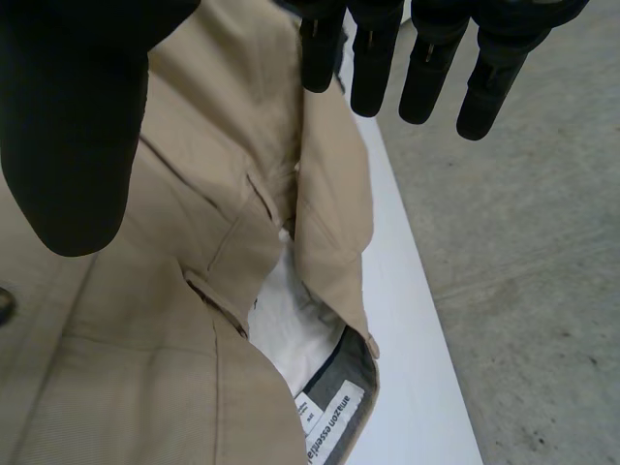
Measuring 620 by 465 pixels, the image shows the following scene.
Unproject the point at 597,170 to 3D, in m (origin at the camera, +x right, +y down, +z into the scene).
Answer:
(0.395, -0.079, 0.514)

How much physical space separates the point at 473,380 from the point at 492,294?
0.126 metres

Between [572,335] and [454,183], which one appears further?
[454,183]

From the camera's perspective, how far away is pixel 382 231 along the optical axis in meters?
0.557

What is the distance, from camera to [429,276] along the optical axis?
0.622m

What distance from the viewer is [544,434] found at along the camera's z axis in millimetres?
471

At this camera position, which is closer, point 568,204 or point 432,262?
point 568,204

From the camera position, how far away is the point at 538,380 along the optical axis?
1.611 ft

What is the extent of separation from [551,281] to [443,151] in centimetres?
27.7

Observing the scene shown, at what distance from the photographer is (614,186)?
497 millimetres

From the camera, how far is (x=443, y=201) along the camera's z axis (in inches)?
25.39

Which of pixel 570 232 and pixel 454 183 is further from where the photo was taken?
pixel 454 183

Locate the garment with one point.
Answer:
(126, 378)

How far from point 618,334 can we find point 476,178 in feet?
0.934

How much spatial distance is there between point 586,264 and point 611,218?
0.068 m

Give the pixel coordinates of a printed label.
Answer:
[325,421]

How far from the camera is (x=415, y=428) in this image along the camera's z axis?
15.53 inches

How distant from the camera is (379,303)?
0.463 m

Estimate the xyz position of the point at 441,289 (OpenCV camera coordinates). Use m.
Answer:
(0.214, 0.095, 0.606)
